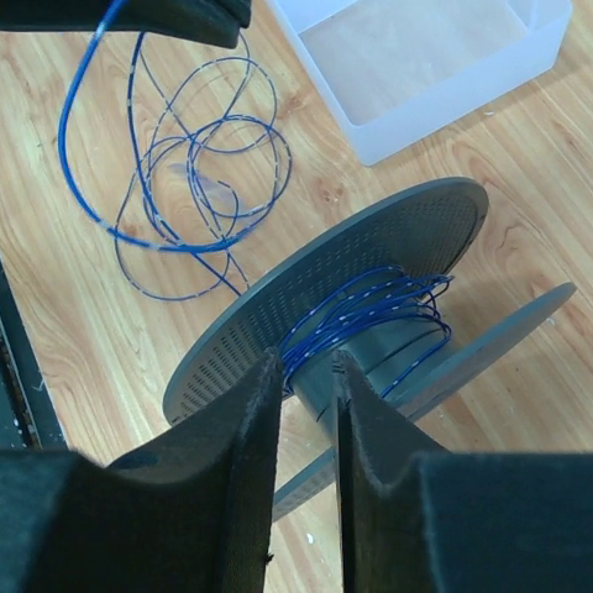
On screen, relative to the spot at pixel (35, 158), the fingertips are lower.
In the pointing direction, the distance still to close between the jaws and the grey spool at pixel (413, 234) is 9.0 centimetres.
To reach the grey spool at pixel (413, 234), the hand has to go right.
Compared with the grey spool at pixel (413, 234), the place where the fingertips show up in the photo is lower.
